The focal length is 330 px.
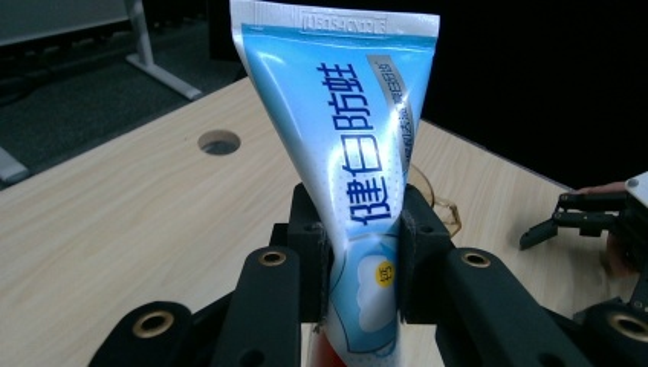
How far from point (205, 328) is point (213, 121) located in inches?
15.42

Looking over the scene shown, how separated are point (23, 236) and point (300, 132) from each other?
315 mm

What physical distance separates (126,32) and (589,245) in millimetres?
2226

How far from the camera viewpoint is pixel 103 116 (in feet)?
4.412

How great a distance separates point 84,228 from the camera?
0.288 meters

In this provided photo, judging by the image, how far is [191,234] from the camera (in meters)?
0.304

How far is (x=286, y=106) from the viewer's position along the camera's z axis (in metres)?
0.083

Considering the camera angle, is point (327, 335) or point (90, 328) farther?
point (90, 328)

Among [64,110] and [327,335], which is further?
[64,110]

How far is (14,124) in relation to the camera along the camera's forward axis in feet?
4.050

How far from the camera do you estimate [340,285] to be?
3.25 inches

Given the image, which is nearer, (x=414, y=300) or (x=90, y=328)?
(x=414, y=300)

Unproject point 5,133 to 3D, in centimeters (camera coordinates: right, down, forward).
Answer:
(-115.8, -18.2, 119.7)

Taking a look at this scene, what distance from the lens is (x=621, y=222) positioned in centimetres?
30.8

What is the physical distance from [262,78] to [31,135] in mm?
1560

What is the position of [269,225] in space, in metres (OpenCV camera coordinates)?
(-0.054, 0.041, 0.327)

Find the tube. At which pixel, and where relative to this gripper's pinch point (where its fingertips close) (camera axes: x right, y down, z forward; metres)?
(352, 167), offset (-0.003, -0.012, -0.030)

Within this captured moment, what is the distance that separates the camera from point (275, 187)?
1.191 feet
